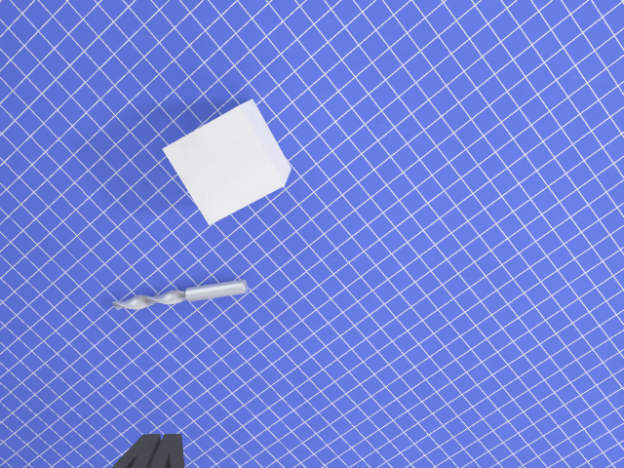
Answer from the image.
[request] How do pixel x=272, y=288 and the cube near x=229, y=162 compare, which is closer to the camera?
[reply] Closer: the cube near x=229, y=162
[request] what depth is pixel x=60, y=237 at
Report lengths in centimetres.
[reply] Around 31.5 centimetres.
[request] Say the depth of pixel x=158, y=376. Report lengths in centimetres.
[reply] It's about 34.0 centimetres away.
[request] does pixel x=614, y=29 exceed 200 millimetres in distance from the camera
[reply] Yes
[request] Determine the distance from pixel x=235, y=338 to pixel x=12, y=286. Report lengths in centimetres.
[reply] My estimate is 13.4 centimetres.
